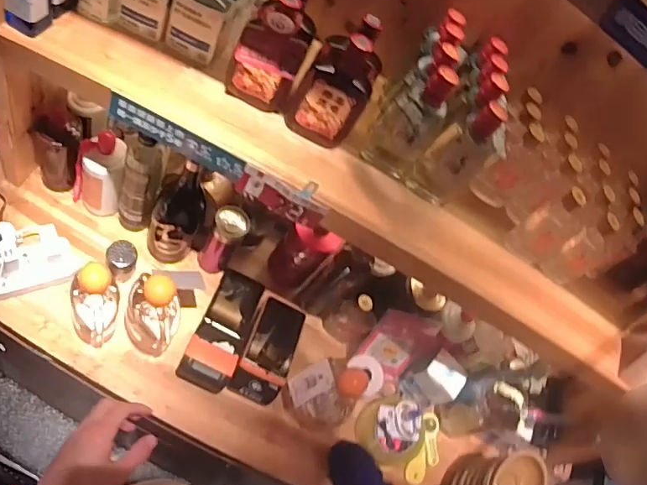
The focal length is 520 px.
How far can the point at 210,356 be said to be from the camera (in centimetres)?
77.4

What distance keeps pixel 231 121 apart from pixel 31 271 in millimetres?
421

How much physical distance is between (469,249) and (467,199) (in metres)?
0.083

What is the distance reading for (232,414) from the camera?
0.801m

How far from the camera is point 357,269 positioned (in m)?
0.800

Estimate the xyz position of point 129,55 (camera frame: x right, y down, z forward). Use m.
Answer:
(-0.226, -0.227, 0.554)

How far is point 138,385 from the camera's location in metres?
0.754

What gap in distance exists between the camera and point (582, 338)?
0.640m

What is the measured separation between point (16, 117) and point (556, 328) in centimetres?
84.8

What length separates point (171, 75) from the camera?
1.872 feet

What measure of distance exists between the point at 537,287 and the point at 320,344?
40.7 cm

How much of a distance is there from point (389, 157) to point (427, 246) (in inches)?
4.48

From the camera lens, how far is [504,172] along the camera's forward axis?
2.146ft

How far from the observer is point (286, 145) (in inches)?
22.89

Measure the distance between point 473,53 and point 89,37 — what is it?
48.9 cm

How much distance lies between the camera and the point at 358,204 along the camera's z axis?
1.926 ft

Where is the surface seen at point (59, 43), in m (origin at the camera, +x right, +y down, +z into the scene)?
(-0.310, -0.244, 0.527)

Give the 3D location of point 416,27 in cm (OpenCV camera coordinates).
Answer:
(13.3, -27.9, 63.3)
